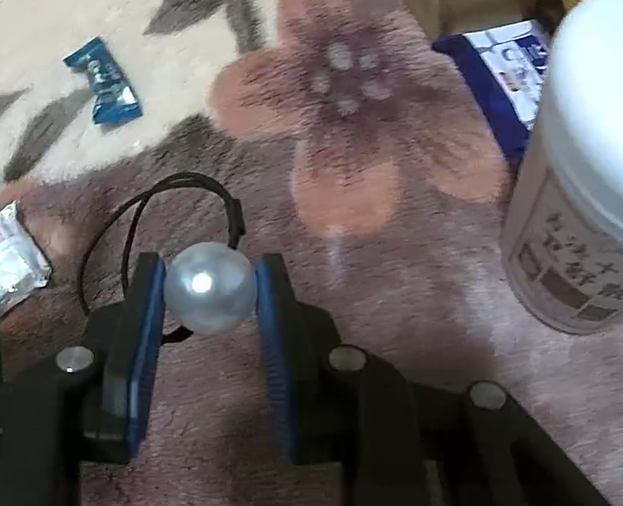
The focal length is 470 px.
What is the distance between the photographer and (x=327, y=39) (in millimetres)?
291

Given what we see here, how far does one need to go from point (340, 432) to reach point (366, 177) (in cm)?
20.5

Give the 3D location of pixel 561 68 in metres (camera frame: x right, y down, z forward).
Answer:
(0.088, -0.055, 0.135)

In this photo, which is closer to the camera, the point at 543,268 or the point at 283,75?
the point at 543,268

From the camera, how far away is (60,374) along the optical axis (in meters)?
0.070

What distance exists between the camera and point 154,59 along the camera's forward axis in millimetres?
312

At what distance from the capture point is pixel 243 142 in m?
0.279

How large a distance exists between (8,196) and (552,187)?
1.086 feet

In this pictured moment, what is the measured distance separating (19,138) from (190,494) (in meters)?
0.275

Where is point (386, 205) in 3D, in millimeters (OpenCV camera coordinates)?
(41, -25, 256)

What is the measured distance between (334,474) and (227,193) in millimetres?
168

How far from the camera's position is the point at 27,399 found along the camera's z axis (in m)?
0.062

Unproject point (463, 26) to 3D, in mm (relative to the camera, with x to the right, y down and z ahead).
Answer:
(110, -145, 282)

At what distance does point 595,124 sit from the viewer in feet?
0.402

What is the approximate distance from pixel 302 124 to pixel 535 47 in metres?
0.166

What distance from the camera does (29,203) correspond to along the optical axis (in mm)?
285

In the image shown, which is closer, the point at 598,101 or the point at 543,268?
the point at 598,101

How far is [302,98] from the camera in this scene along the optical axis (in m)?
0.281

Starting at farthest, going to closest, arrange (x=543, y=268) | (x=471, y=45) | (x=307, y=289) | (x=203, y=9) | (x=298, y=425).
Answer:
(x=203, y=9) > (x=471, y=45) > (x=307, y=289) > (x=543, y=268) > (x=298, y=425)

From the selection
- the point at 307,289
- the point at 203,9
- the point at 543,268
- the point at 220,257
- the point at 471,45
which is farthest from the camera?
the point at 203,9

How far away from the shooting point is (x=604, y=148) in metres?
0.121

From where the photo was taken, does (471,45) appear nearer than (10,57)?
Yes

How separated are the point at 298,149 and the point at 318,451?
0.222m
